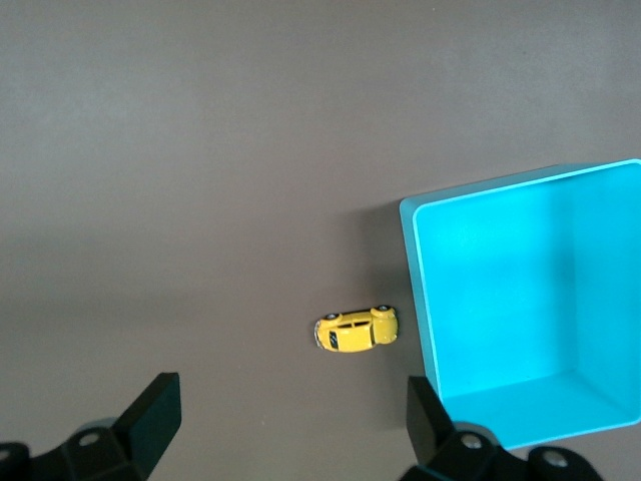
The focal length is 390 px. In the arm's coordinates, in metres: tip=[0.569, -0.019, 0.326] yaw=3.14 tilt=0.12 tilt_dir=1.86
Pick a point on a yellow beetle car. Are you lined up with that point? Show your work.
Yellow beetle car: pixel (355, 331)
Spot straight below the gripper: (302, 229)
Offset right in the image ≈ 0.064 m
Offset up in the image ≈ -0.128 m
Image right, in the arm's axes = (cos(yaw), sin(yaw)) = (cos(3.14), sin(3.14)) = (-1.000, 0.002)
Image up, in the arm's axes = (-sin(yaw), cos(yaw)) = (-0.002, -1.000)
Move = offset right × image right + offset up × image up = 0.064 × (-1.000, 0.002) + (-0.128) × (-0.002, -1.000) = (-0.064, 0.128) m
Goal = tip + move = (0.569, -0.019) + (-0.064, 0.128) = (0.505, 0.109) m
Distance to move = √((-0.064)² + 0.128²) = 0.143 m
Lined up (within 0.02 m)? 0.143 ≥ 0.02, so no
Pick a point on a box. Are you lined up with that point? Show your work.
Box: pixel (524, 261)
Spot straight below the gripper: (302, 229)
Offset right in the image ≈ 0.293 m
Offset up in the image ≈ -0.049 m
Image right, in the arm's axes = (cos(yaw), sin(yaw)) = (cos(3.14), sin(3.14)) = (-1.000, 0.002)
Image up, in the arm's axes = (-sin(yaw), cos(yaw)) = (-0.002, -1.000)
Move = offset right × image right + offset up × image up = 0.293 × (-1.000, 0.002) + (-0.049) × (-0.002, -1.000) = (-0.293, 0.050) m
Goal = tip + move = (0.569, -0.019) + (-0.293, 0.050) = (0.276, 0.031) m
Distance to move = √((-0.293)² + 0.050²) = 0.297 m
Lined up (within 0.02 m)? 0.297 ≥ 0.02, so no
